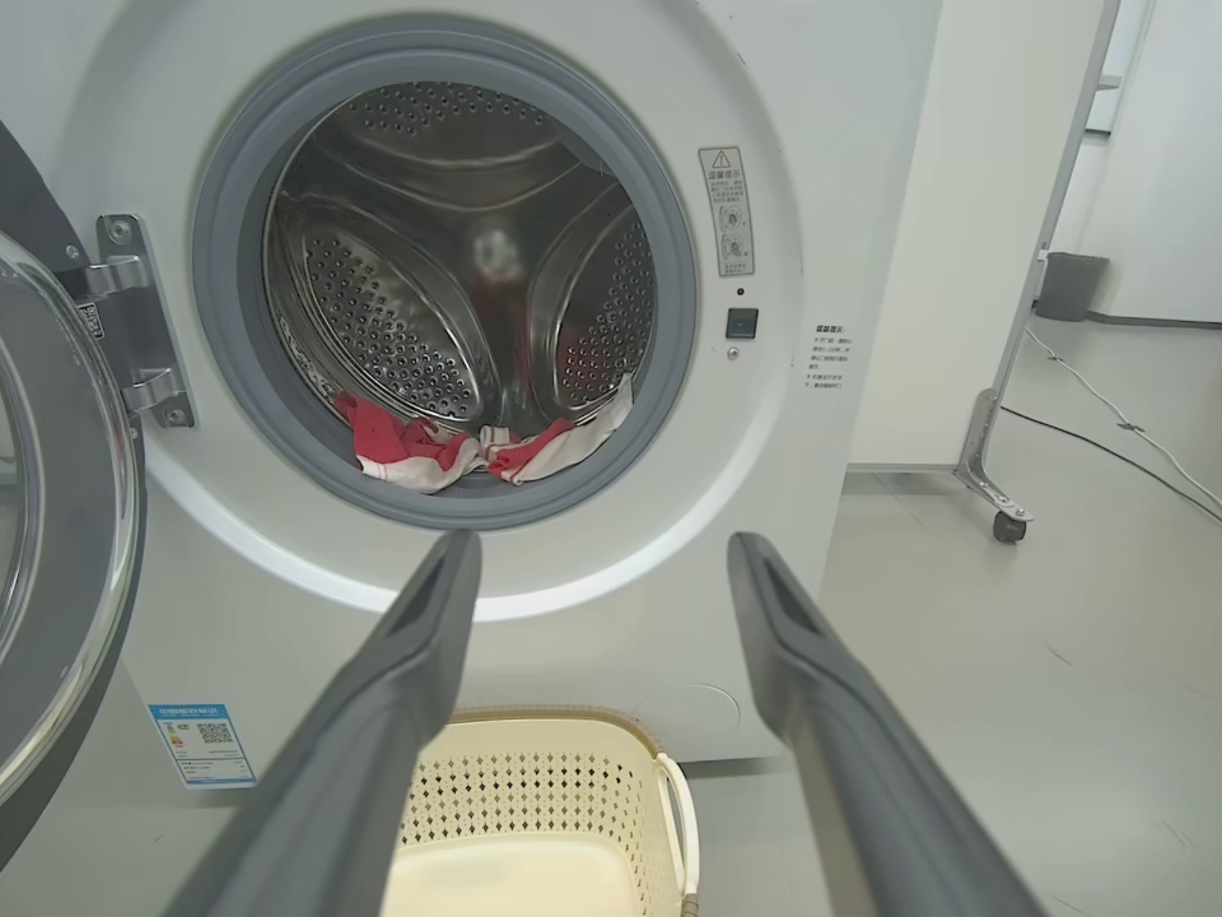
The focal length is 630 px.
Prompt: Suppose the latch is pushed on its left side, camera view. Does it slide toward the grey rubber seal?
Response: yes

Prompt: Say someone nudges the grey rubber seal straight toward the middle of the picture. Would it slide right or left?
Response: right

Prompt: If a grasp were aimed at the exact centre of this view, on which side of the gripper would the latch be, right or left?
Response: left

